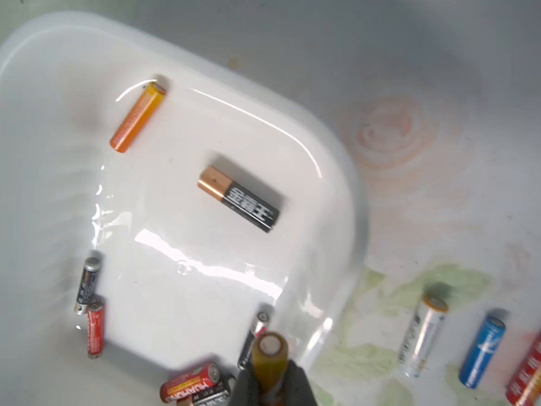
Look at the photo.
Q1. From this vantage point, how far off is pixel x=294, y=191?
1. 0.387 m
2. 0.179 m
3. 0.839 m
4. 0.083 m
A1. 2

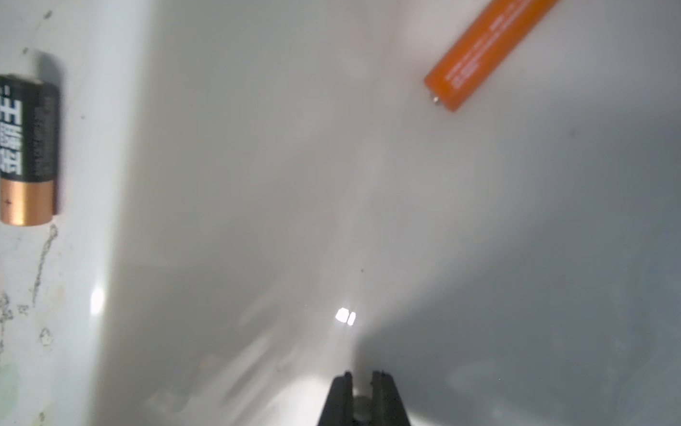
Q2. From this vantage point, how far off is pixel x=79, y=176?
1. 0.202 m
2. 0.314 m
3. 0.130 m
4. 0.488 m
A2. 3

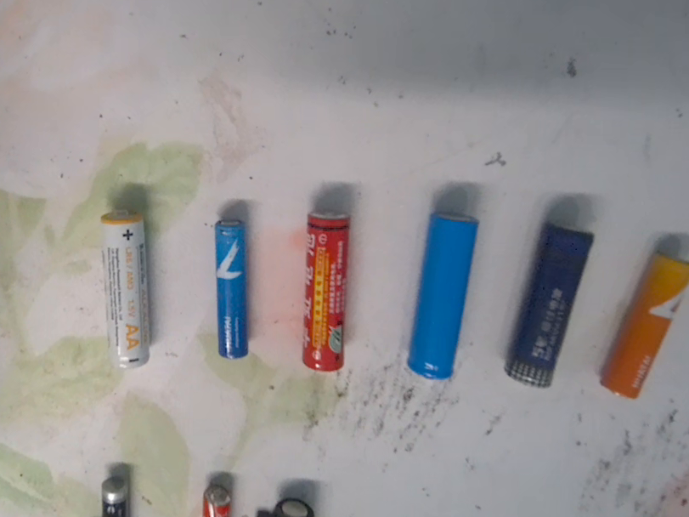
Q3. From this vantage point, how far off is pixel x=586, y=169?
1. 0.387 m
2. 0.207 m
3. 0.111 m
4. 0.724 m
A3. 2

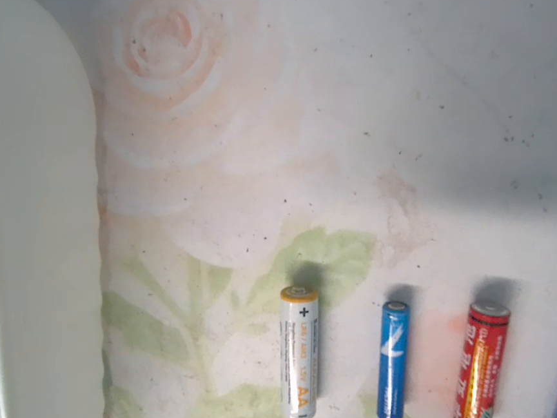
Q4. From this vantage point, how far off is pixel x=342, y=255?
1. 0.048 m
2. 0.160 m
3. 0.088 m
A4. 2

